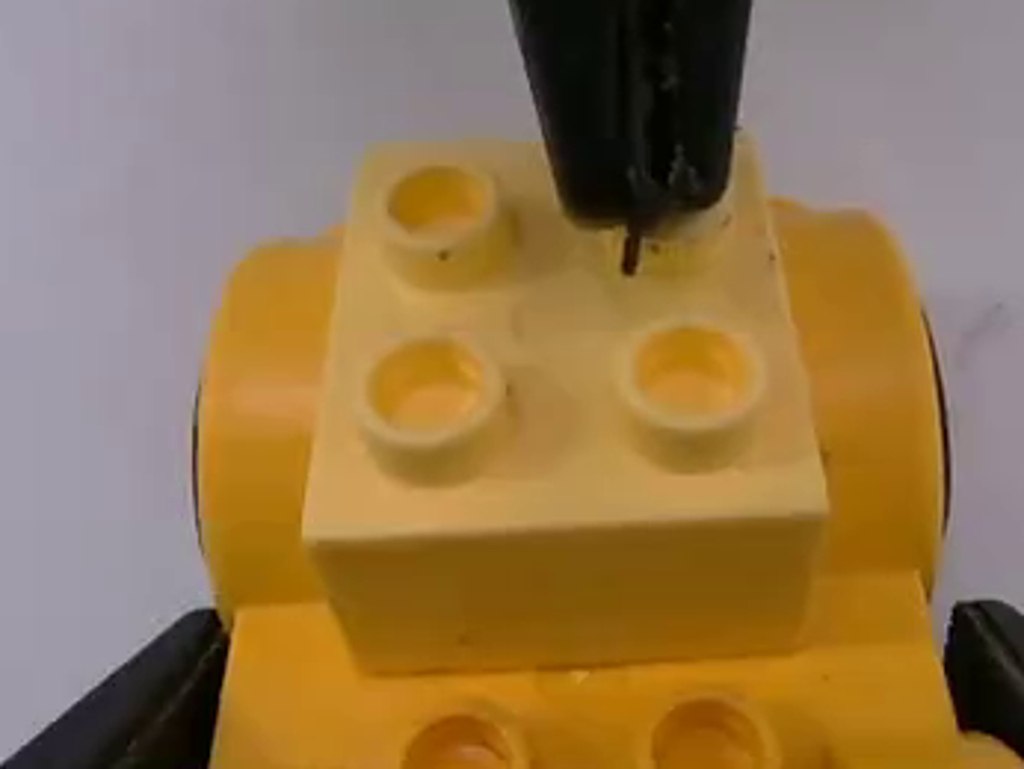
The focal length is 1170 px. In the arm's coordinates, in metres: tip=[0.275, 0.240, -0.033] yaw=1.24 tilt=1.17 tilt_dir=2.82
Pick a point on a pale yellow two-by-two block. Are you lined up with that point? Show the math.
Pale yellow two-by-two block: at (563, 560)
Spot straight below the gripper: (613, 675)
Offset right in the picture ≈ -0.003 m
Offset up in the picture ≈ -0.001 m
Picture right, in the arm's axes = (cos(yaw), sin(yaw)) = (cos(1.24), sin(1.24)) = (0.325, 0.946)
Picture up, in the arm's axes = (-sin(yaw), cos(yaw)) = (-0.946, 0.325)
Move = offset right × picture right + offset up × picture up = -0.003 × (0.325, 0.946) + (-0.001) × (-0.946, 0.325) = (0.000, -0.003) m
Goal = tip + move = (0.275, 0.240) + (0.000, -0.003) = (0.275, 0.237) m
Length of the move = √(0.000² + (-0.003)²) = 0.003 m
Lined up (within 0.02 m)? 0.003 < 0.02, so yes
